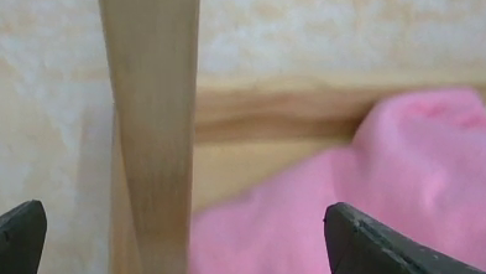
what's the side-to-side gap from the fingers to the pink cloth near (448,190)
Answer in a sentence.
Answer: Seen from the wrist camera, the pink cloth near (448,190) is offset from the fingertips by 4.8 in to the right.
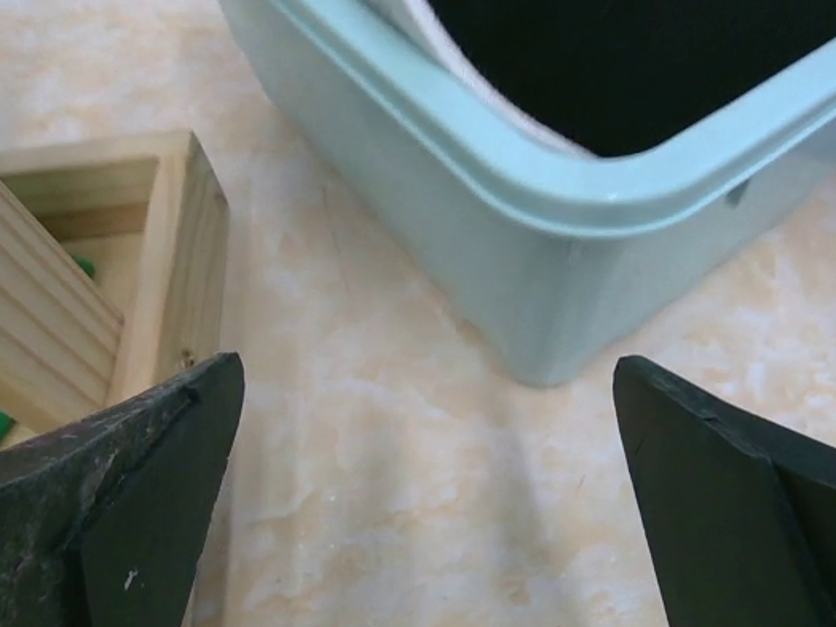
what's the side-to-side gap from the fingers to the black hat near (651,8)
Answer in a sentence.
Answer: Seen from the wrist camera, the black hat near (651,8) is offset from the fingertips by 2.9 in to the right.
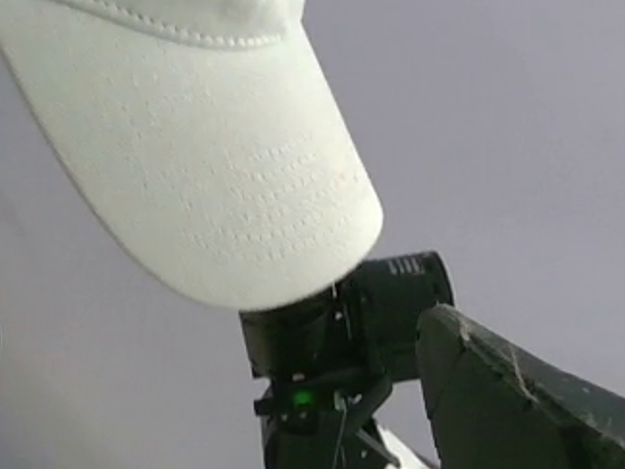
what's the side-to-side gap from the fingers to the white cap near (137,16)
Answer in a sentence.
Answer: Seen from the wrist camera, the white cap near (137,16) is offset from the fingertips by 0.8 in to the left.
